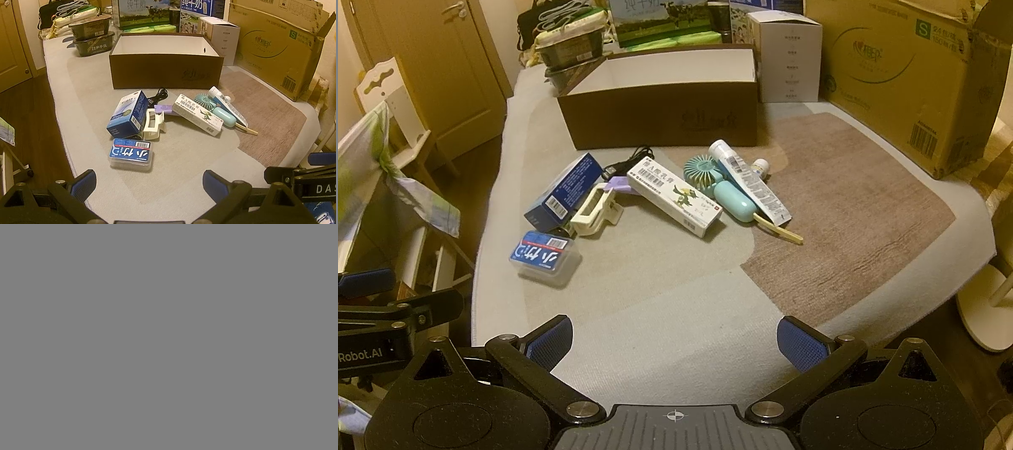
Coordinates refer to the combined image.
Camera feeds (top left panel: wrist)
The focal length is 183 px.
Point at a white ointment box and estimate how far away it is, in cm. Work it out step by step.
Location: (197, 114)
Edge pixels: (175, 100), (221, 130)
Apparent size = √((221 − 175)² + (130 − 100)²) = 55 px
Physical size ≈ 12.8 cm
Depth = focal length × physical size ÷ apparent size = 183 × 12.8 ÷ 55 = 42.6 cm
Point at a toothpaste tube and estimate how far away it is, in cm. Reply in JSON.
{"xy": [227, 107], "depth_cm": 43.5}
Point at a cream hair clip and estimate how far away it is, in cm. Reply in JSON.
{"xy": [153, 124], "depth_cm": 43.2}
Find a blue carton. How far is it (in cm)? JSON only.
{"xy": [127, 113], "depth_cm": 39.1}
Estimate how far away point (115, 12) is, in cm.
73.8
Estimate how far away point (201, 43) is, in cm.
67.6
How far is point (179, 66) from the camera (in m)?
0.51
